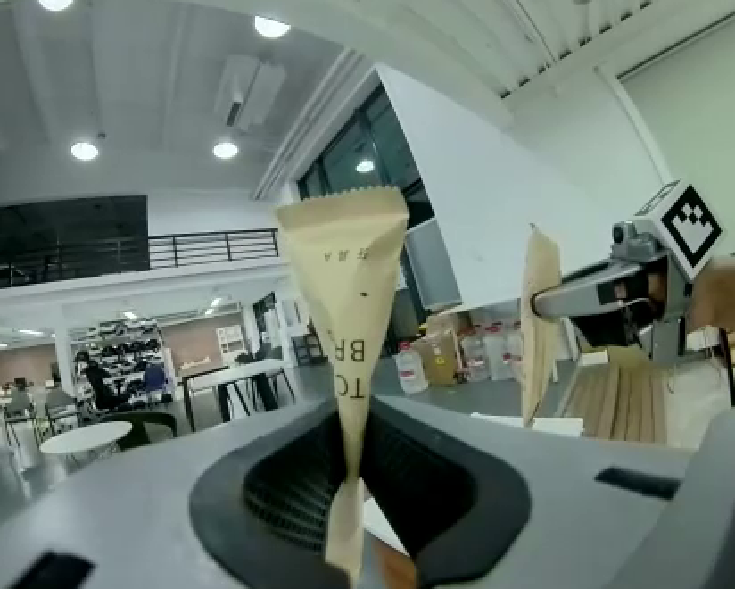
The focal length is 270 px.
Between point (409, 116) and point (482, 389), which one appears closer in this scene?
point (482, 389)

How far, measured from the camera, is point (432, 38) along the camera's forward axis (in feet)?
4.573

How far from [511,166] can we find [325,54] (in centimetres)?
430.4

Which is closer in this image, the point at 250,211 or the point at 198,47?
the point at 198,47

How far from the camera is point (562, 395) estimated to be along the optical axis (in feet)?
5.859

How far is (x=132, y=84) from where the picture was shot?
3.159m

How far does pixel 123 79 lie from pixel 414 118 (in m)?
5.543

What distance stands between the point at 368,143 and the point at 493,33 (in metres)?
3.361

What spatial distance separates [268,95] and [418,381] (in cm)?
540.5

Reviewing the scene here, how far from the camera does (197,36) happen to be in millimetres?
2884

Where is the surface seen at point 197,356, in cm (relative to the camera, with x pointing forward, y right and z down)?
(869.2, -615.0, 237.9)

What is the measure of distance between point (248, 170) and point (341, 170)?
125.07 inches

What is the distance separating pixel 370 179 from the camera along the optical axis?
4741mm

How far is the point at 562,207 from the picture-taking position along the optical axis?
225.9 cm

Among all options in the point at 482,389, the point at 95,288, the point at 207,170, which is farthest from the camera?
the point at 207,170

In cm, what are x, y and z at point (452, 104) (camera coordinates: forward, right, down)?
(277.2, 108.5, -229.2)

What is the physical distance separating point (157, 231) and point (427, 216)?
6.097 m

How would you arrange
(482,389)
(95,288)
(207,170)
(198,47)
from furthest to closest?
1. (207,170)
2. (95,288)
3. (198,47)
4. (482,389)

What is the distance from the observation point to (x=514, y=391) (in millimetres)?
2187

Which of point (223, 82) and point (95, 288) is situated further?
point (95, 288)

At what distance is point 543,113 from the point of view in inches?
83.00

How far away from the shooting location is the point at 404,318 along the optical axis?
4.673 metres

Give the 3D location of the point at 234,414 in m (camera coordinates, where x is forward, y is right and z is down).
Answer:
(3.415, -1.835, 1.744)
